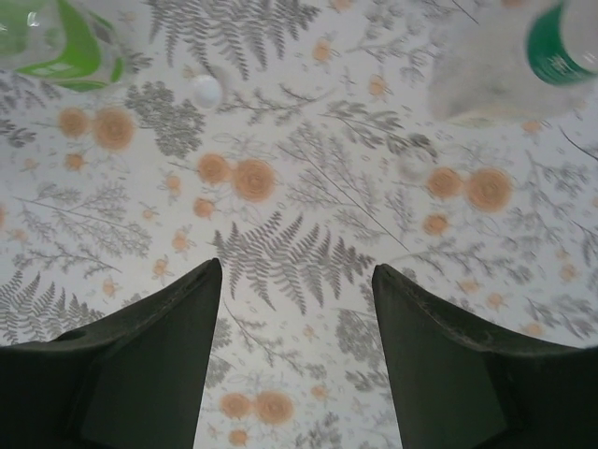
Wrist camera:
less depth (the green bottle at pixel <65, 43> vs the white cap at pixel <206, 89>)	The green bottle.
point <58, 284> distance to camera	38.8 cm.
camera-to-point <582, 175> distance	32.2 cm.
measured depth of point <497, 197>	33.2 cm.
